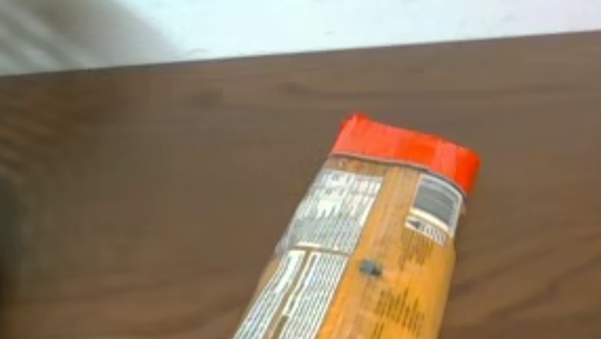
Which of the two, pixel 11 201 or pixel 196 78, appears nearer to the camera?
pixel 11 201

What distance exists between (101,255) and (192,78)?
0.25 meters

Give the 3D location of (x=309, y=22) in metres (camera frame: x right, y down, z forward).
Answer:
(0.006, -0.133, 0.637)

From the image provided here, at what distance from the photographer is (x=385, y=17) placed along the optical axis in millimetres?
656

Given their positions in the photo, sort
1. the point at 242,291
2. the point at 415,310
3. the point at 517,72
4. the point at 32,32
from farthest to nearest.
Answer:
1. the point at 517,72
2. the point at 32,32
3. the point at 242,291
4. the point at 415,310

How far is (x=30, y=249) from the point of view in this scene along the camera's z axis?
0.38m

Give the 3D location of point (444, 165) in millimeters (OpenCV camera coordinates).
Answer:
(82, -2, 435)

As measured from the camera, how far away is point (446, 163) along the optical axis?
0.44 metres

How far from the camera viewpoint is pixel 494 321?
1.195 ft

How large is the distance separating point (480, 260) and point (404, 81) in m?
0.24

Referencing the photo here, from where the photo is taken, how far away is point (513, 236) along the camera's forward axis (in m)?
0.43

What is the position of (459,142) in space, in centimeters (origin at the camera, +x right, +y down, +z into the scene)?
(10.9, -1.9, 52.1)

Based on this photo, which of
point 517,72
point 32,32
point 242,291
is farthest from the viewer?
point 517,72

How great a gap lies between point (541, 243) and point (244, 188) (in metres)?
0.17

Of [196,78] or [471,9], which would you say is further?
[471,9]

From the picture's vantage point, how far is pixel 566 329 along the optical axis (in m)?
0.36

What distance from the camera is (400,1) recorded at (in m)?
0.65

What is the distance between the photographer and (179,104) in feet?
1.79

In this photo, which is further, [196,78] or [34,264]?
[196,78]

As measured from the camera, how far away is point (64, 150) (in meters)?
0.47

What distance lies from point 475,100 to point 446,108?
3.2 cm

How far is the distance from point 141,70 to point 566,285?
1.237 feet

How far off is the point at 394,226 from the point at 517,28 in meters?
0.40
